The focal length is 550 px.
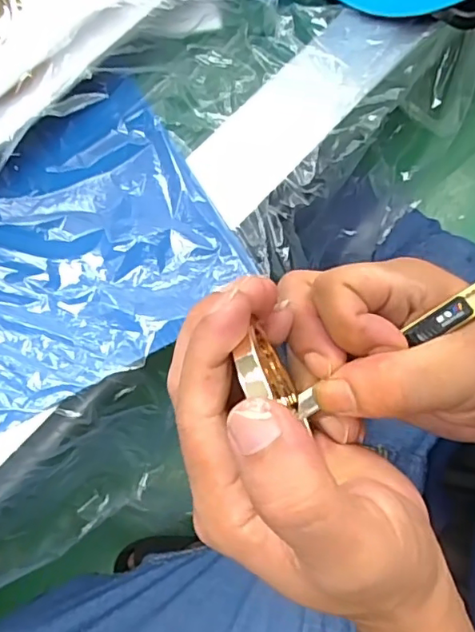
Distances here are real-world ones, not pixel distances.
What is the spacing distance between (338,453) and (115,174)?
179 millimetres

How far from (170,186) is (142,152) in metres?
0.027

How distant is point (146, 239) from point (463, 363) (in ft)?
0.498

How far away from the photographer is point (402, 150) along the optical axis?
377 millimetres

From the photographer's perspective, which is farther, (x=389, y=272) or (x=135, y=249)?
(x=135, y=249)

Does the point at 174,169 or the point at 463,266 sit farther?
the point at 463,266

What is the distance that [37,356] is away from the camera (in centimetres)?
25.4

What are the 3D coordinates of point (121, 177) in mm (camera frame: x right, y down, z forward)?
(-63, -75, 288)

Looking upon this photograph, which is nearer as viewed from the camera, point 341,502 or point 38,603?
point 341,502

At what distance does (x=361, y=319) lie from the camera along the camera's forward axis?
213mm

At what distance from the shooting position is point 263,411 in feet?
0.506

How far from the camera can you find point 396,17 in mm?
328

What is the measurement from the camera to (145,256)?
0.886 ft

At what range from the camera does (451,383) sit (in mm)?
206

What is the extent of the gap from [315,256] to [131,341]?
0.552 ft

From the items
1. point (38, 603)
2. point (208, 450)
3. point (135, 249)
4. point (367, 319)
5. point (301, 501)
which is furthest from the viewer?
point (38, 603)

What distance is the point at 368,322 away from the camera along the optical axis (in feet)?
0.702

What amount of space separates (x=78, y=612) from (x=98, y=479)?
0.103 metres

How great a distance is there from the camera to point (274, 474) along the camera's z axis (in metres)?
0.148

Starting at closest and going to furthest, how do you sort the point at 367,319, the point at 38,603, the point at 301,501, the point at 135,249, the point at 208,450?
the point at 301,501, the point at 208,450, the point at 367,319, the point at 135,249, the point at 38,603

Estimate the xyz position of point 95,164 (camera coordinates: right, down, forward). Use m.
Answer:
(-0.076, -0.081, 0.281)

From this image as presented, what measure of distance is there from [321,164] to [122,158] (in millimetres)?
107

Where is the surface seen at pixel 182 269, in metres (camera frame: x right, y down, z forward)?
(-0.028, -0.024, 0.272)
